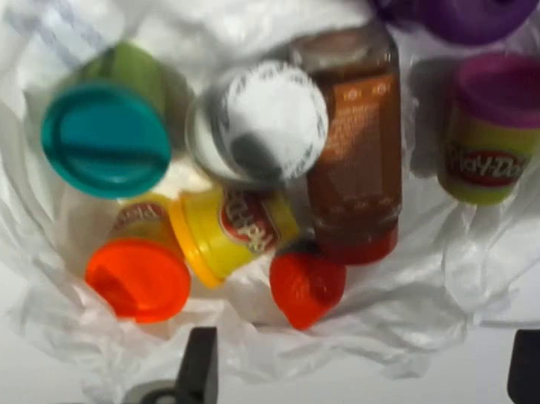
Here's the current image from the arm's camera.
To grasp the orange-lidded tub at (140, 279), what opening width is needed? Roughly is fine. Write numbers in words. Five centimetres
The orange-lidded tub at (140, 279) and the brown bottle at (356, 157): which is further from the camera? The orange-lidded tub
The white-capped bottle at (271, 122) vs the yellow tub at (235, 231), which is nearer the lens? The white-capped bottle
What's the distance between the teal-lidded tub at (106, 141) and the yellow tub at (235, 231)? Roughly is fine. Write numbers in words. Seven centimetres
